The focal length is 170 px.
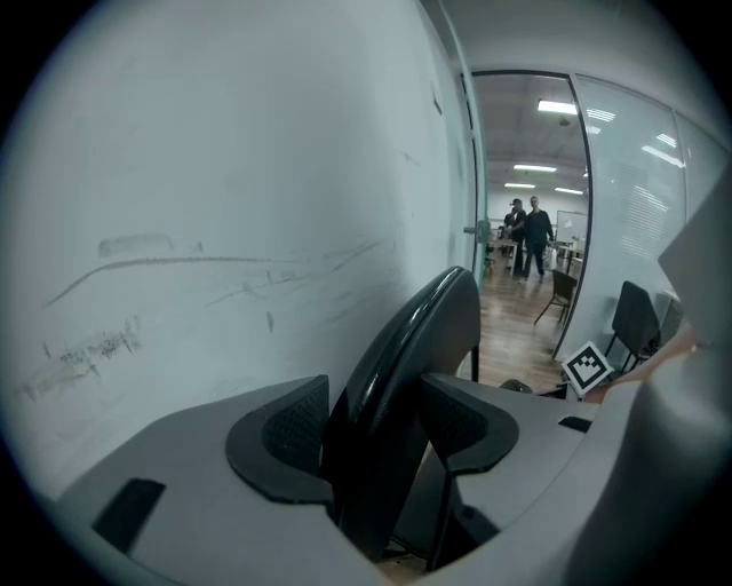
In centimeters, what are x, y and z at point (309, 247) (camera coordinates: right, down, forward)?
(-4.8, -3.6, 13.1)

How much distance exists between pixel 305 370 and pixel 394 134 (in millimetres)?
325

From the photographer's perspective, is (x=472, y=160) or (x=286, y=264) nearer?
(x=286, y=264)

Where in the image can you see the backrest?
(416, 343)

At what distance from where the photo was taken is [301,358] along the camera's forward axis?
141 mm

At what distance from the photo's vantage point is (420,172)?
0.29m

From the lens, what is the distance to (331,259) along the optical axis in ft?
0.50

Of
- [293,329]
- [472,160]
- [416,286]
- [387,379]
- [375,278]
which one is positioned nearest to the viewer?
[387,379]

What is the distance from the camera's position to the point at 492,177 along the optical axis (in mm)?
3870

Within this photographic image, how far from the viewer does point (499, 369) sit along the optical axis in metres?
1.14

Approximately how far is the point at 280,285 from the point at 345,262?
0.235 ft

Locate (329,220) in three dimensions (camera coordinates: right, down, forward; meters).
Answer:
(-0.035, -0.064, 0.143)

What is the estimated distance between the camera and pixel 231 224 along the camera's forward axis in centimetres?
8.1

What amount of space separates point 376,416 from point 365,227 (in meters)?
0.17

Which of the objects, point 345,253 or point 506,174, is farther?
point 506,174

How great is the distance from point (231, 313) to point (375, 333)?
0.19m

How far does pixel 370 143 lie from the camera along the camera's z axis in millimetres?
164

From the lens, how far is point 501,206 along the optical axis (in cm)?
412.2
